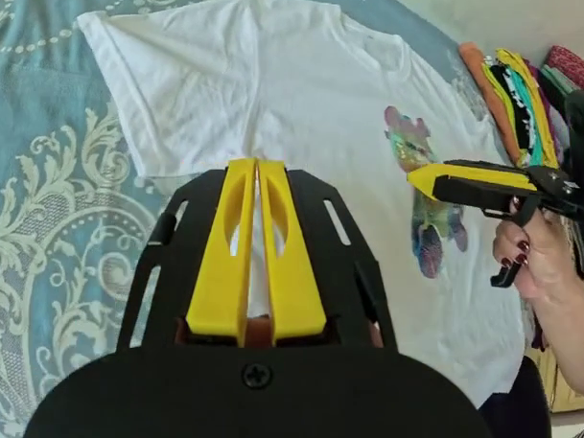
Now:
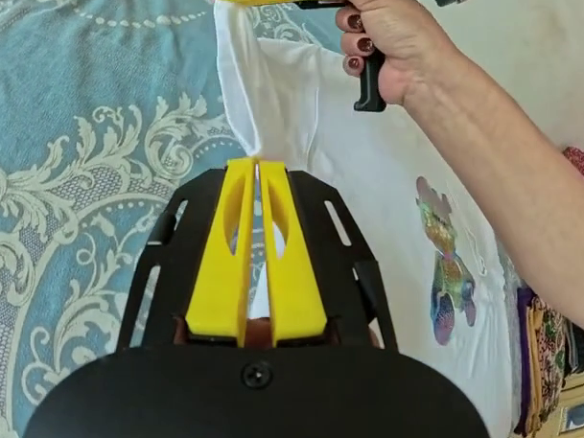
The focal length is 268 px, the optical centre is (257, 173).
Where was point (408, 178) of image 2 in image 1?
[373, 112]
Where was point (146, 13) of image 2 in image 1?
[62, 23]
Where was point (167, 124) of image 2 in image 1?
[99, 134]
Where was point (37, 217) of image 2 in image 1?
[12, 257]
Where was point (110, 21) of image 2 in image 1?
[29, 46]
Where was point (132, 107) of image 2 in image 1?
[64, 128]
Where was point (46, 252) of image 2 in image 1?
[27, 285]
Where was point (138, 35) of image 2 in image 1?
[57, 51]
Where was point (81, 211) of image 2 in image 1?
[43, 241]
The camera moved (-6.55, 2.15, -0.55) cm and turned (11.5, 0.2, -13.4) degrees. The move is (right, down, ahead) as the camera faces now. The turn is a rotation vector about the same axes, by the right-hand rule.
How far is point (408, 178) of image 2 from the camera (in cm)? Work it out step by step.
Match in image 1: (373, 112)
Lens distortion: too large to triangulate
Depth by eye ≈ 42.7 cm
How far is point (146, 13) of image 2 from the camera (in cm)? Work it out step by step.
Match in image 1: (62, 23)
Lens distortion: too large to triangulate
Depth by eye ≈ 32.1 cm
